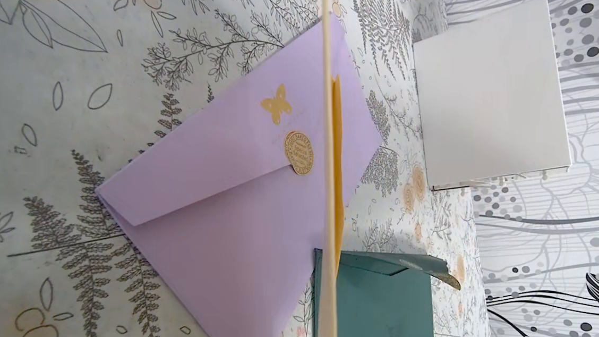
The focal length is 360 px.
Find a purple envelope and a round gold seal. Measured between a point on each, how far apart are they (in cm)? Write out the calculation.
Purple envelope: pixel (211, 203), depth ≈ 16.4 cm
Round gold seal: pixel (299, 152), depth ≈ 22.3 cm
Difference in the image plane ≈ 4.5 cm
Depth difference = 22.3 - 16.4 = 5.9 cm
Total distance = √(difference in the image plane² + depth difference²) = √(4.5² + 5.9²) = 7.4 cm
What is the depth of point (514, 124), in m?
0.390
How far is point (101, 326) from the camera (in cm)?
12.0
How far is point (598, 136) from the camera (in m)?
0.600
